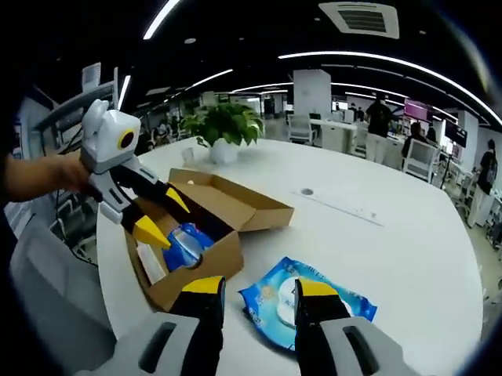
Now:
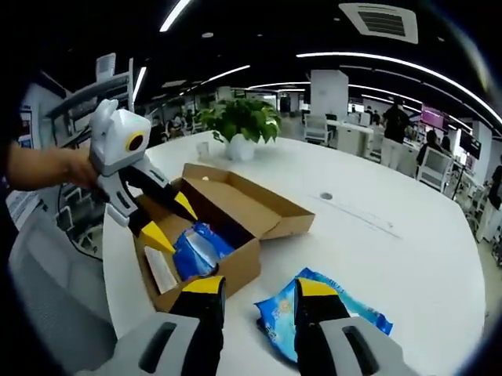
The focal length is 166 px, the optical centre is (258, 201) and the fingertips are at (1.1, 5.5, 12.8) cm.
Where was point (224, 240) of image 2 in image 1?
[208, 236]
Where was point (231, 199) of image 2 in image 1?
[216, 200]
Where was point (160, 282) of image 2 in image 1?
[151, 275]
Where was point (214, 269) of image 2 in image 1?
[199, 261]
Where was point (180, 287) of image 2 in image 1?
[171, 280]
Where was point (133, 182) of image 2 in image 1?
[124, 182]
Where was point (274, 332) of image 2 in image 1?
[258, 317]
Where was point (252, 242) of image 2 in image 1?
[231, 234]
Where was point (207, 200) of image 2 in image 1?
[193, 202]
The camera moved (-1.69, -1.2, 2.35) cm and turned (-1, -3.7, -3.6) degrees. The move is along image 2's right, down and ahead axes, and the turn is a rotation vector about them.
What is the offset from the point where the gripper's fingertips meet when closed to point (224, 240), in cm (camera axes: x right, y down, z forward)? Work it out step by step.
Match in image 1: (208, 236)
Lens distortion: small
Without the rotation = (208, 236) rotated by (1, 3.7, 3.6) degrees = (218, 230)
Parallax in y = 230 − 240 = -10 px
Pixels from centre = 230 − 201 = 29 px
Depth = (focal length × move down − pixels from centre × move ahead) ÷ parallax = (166 × (-1.2) − 29 × 2.35) ÷ (-10) = (-199.2 − 68.15) ÷ (-10) = -267.35 ÷ (-10) = 26.7 cm
Right of the camera ≈ -5.8 cm
Down from the camera ≈ 6.5 cm
Offset = (right, down, depth) − fingertips = (-5.8, 6.5, 26.7) − (1.1, 5.5, 12.8) = (-6.9, 1.0, 13.9) cm
Between the fingers? no
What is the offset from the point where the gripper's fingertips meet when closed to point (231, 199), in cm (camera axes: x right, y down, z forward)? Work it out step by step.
Match in image 1: (216, 200)
Lens distortion: small
Without the rotation = (216, 200) rotated by (1, 3.7, 3.6) degrees = (227, 195)
Parallax in x = 227 − 231 = -4 px, too small to triangulate
Depth by eye ≈ 37.4 cm
Right of the camera = (x − centre x) × depth ÷ focal length = (231 − 258) × 37.4 ÷ 166 = -6.1 cm
Down from the camera = (y − centre y) × depth ÷ focal length = (199 − 201) × 37.4 ÷ 166 = -0.5 cm
Offset = (right, down, depth) − fingertips = (-6.1, -0.5, 37.4) − (1.1, 5.5, 12.8) = (-7.2, -6.0, 24.6) cm
Between the fingers? no
